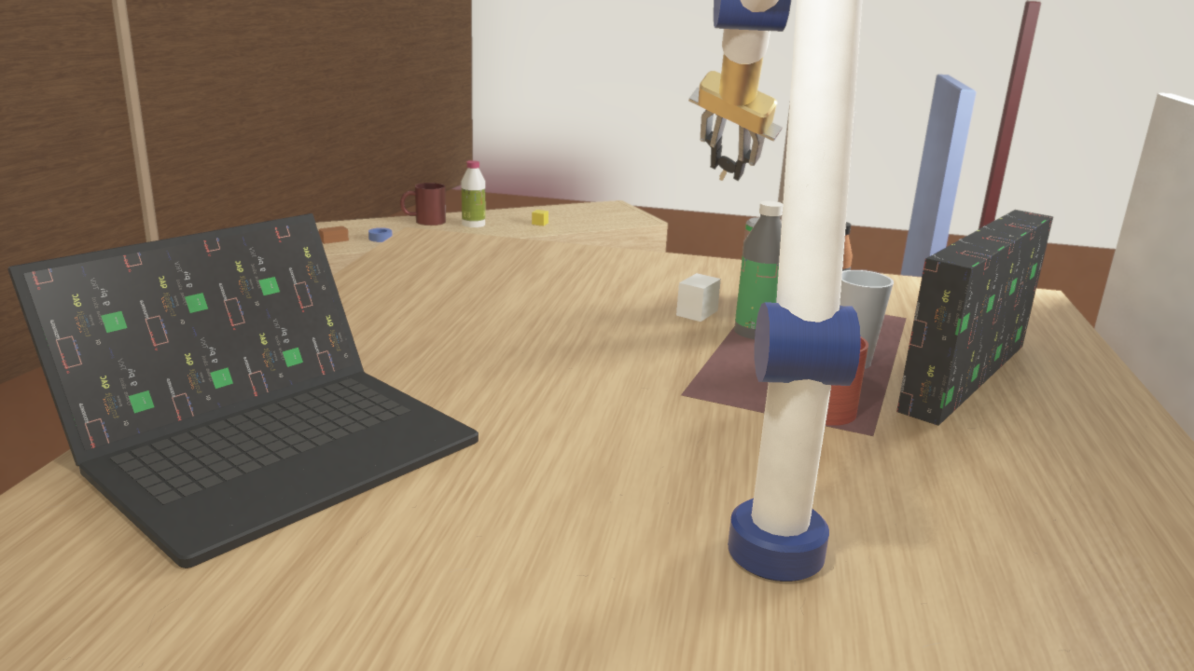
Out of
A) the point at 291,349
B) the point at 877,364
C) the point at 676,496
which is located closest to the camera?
the point at 676,496

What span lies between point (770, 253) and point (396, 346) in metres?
0.50

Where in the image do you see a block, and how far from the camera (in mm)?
[698,296], 1283 mm

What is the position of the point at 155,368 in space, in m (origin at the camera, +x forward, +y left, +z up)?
(0.903, 0.437, -0.033)

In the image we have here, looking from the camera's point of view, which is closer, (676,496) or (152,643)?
(152,643)

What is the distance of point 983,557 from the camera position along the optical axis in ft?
2.59

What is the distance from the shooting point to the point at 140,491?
805mm

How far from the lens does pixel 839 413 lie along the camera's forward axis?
1.00 meters

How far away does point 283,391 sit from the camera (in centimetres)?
99.0

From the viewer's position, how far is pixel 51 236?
3161mm

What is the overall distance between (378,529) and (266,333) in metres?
0.31

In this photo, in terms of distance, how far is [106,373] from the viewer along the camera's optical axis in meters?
0.87

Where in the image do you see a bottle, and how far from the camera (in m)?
(758, 268), 1.202 m

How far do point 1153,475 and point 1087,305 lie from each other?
12.641 ft

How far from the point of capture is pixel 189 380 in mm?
924

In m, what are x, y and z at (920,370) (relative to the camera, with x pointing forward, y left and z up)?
(1.017, -0.360, -0.039)

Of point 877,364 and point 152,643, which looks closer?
point 152,643

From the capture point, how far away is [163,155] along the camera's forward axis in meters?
3.58

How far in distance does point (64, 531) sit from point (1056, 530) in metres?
0.87
